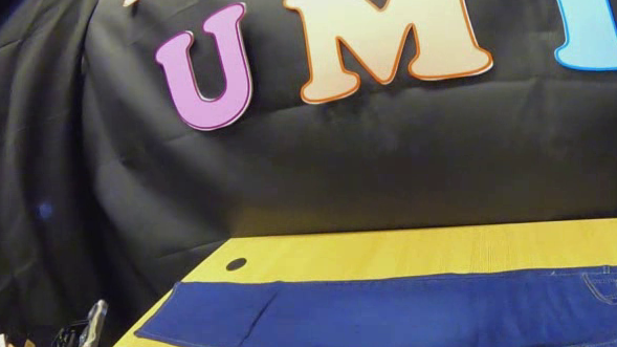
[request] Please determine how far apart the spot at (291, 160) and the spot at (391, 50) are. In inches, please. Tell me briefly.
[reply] Around 13 inches, point to point.
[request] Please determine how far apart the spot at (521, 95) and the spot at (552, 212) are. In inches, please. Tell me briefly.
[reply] Around 11 inches, point to point.
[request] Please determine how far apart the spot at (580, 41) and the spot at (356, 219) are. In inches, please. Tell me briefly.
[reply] Around 24 inches, point to point.
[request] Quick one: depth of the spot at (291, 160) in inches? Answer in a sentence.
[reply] The spot at (291, 160) sits about 28 inches away.
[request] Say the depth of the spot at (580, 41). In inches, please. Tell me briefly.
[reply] Maybe 17 inches.
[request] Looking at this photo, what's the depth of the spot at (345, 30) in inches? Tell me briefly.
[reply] 23 inches, roughly.
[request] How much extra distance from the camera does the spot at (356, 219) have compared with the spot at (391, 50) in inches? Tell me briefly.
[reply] Looks like 5 inches.
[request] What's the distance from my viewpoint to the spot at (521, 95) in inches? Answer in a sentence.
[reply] It's 20 inches away.
